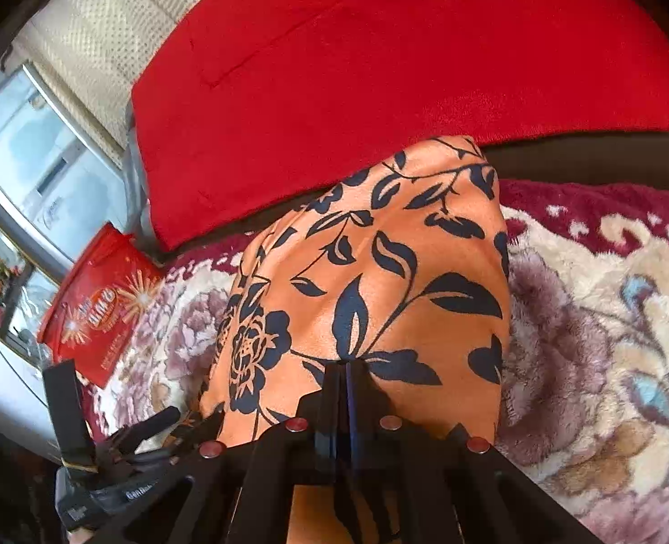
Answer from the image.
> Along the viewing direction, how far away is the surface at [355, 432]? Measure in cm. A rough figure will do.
7 centimetres
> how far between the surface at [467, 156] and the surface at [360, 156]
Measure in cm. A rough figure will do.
16 centimetres
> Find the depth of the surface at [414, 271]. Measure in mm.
113 millimetres
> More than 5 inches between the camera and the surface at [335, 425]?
No
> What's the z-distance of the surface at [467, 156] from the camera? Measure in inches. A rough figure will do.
6 inches
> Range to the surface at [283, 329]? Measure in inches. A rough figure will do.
5 inches
